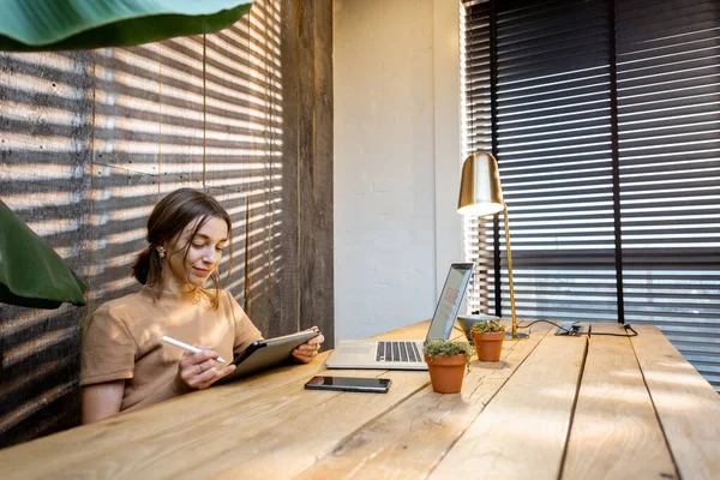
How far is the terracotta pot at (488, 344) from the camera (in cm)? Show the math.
Edges: (472, 337), (504, 337)
True size parallel to the image plane: about 9.2 cm
Apparent size = 504 - 472 = 32 px
Focal length: about 520 px
Depth = focal length * true size / apparent size = 520 * 9.2 / 32 = 149.5 cm
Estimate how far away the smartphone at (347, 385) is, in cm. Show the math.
Edges: (306, 382), (390, 386)
True size parallel to the image plane: about 18.1 cm
Apparent size = sqrt((390 - 306)^2 + (386 - 382)^2) = 84 px
Depth = focal length * true size / apparent size = 520 * 18.1 / 84 = 112.0 cm
